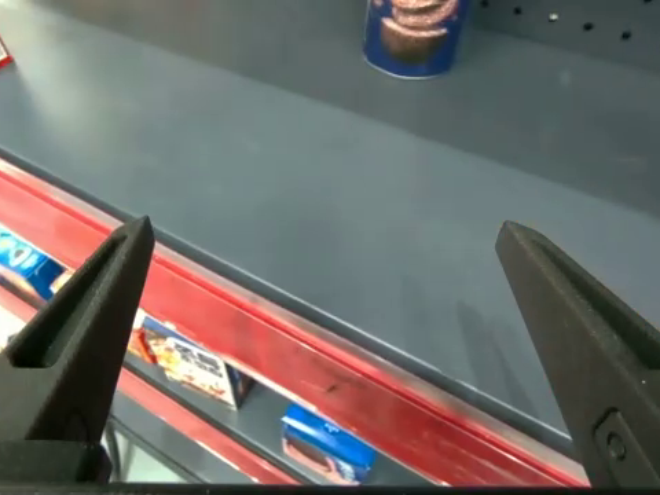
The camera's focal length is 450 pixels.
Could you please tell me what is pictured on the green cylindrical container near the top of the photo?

The container is blue, not green.

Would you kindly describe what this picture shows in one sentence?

A gripper's two fingers reach over a mostly empty grey shelf with a red front edge, with a cylindrical container at the back and some packaged boxes on a shelf below.

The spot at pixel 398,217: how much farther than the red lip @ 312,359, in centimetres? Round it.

4

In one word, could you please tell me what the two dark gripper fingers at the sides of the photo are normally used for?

Grasping

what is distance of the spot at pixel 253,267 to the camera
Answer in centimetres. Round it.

21

